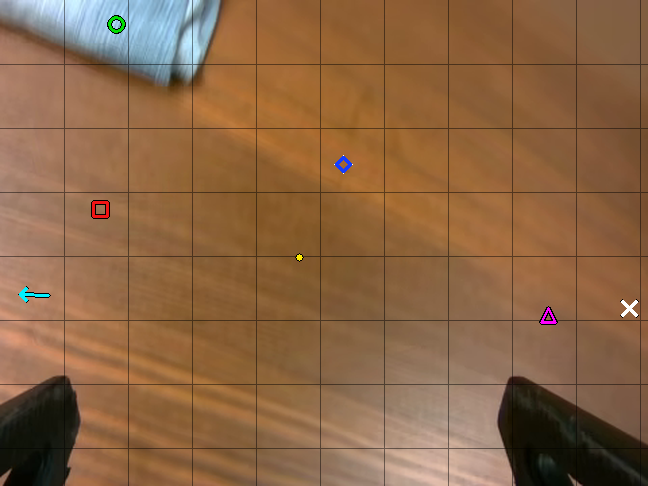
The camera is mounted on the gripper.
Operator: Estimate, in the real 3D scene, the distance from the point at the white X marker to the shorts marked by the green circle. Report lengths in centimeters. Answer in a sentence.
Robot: A string stretched from the point at the white X marker to the shorts marked by the green circle would measure 46.9 centimeters.
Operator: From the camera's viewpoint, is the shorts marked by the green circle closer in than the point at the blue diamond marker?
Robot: Yes
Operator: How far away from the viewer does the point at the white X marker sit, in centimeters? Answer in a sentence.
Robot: Seen from the camera, the point at the white X marker lies at a depth of 41.9 centimeters.
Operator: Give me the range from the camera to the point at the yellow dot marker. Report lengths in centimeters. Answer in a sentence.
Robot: The distance from the camera to the point at the yellow dot marker comes out to 25.2 centimeters.
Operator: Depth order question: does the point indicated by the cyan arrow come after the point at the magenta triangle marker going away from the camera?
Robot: No
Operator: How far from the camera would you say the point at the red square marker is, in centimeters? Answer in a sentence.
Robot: The estimated depth of the point at the red square marker from the camera is 20.2 centimeters.
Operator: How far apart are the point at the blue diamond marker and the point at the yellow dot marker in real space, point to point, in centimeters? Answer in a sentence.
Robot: The estimated distance from the point at the yellow dot marker to the point at the blue diamond marker is 7.9 centimeters.
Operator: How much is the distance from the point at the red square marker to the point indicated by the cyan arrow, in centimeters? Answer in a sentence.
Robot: The distance separating the point at the red square marker and the point indicated by the cyan arrow is roughly 5.1 centimeters.
